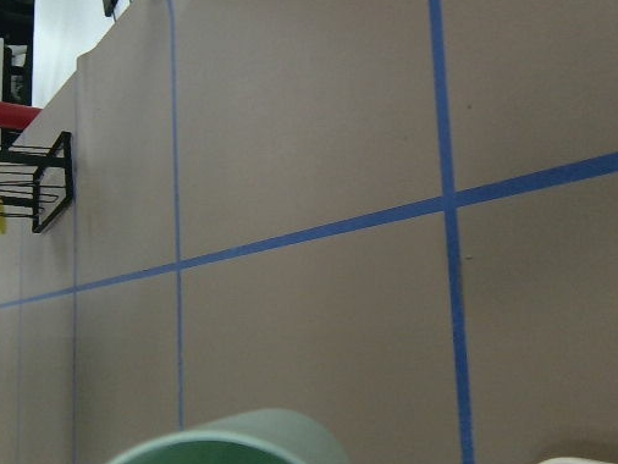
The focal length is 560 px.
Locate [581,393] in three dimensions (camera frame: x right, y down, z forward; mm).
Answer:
(143, 85, 292)

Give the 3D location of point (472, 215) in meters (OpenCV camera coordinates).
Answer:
(0.101, -0.010, 0.349)

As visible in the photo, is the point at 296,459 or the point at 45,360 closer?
the point at 296,459

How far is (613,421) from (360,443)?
0.190m

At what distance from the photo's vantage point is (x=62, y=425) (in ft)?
3.264

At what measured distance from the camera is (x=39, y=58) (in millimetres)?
1676

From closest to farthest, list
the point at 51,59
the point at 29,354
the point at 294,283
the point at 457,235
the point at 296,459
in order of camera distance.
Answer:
the point at 296,459, the point at 457,235, the point at 294,283, the point at 29,354, the point at 51,59

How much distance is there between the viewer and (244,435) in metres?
0.165

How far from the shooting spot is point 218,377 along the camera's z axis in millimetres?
584

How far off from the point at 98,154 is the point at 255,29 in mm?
457

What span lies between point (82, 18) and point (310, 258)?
1.161 meters

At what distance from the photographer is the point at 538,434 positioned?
31.0 centimetres

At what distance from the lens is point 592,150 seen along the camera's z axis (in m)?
0.292

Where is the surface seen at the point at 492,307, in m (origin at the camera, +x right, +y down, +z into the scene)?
(0.110, 0.045, 0.336)

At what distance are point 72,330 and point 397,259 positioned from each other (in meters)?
0.759

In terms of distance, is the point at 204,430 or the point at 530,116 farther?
the point at 530,116

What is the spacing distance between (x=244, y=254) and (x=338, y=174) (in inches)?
6.00

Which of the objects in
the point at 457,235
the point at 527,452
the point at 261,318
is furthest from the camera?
the point at 261,318

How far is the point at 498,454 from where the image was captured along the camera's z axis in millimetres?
329

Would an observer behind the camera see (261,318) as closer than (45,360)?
Yes

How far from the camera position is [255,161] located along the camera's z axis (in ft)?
1.784

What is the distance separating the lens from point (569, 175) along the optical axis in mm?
301

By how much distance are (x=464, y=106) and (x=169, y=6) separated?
1.627ft
